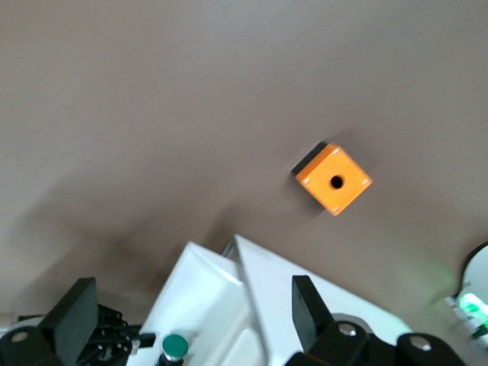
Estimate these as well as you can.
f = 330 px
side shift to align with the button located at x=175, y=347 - left by 47 mm
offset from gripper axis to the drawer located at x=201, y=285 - left by 8 mm and down by 161 mm
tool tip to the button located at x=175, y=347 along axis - 306 mm
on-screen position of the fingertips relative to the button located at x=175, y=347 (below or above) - above
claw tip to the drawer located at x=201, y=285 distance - 348 mm
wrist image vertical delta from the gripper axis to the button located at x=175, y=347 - down by 258 mm
